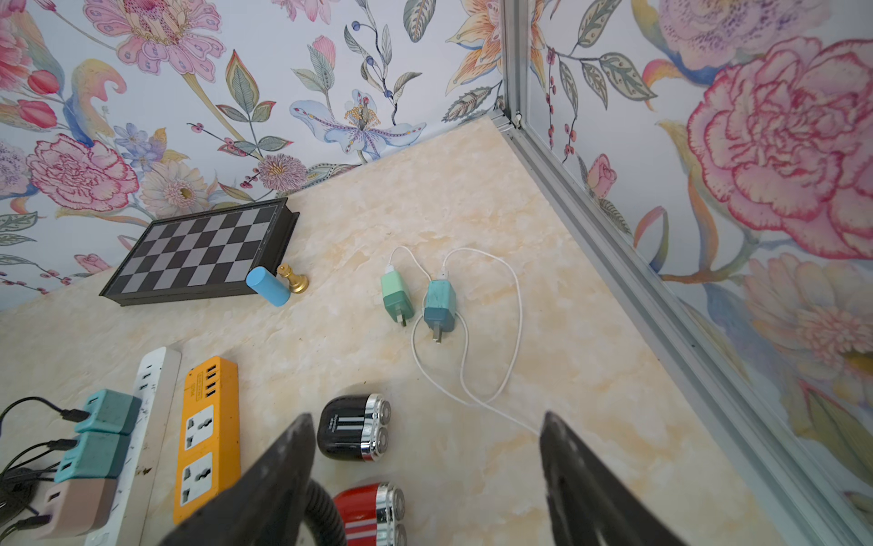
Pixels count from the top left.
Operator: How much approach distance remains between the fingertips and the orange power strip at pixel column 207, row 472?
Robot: 0.127 m.
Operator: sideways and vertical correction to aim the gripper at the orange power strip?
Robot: Left: 0.228 m and down: 0.236 m.
